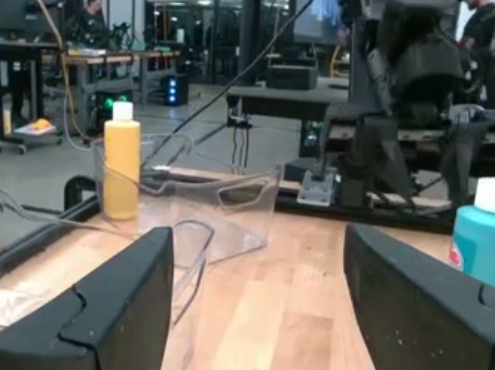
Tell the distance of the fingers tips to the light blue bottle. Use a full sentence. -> The gap from the gripper tips to the light blue bottle is around 0.332 meters.
